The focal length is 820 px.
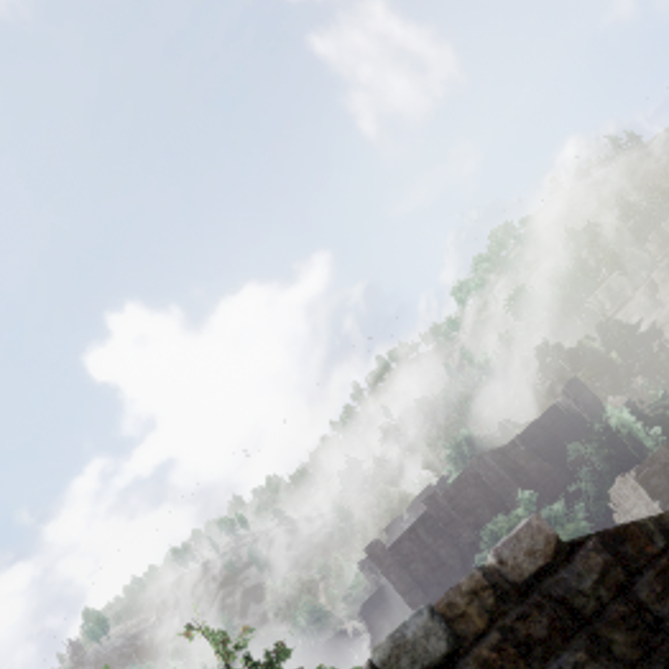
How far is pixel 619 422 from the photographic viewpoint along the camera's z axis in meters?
46.9

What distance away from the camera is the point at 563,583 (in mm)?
6937

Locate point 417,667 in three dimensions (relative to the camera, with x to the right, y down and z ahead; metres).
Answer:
(0.69, 2.65, 6.72)

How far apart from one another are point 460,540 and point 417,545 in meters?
2.91

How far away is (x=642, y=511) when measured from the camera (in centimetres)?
3460

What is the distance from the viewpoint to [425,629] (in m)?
6.82

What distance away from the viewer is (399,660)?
6.74m

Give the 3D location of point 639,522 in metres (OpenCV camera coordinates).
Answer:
(2.67, 1.61, 7.09)

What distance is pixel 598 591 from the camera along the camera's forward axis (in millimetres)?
6890

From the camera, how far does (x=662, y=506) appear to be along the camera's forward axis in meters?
32.3

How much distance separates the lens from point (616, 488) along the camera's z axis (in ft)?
116

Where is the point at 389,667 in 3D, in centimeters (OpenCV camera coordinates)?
(46, 265, 673)

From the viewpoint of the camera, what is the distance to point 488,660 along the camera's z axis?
22.1ft
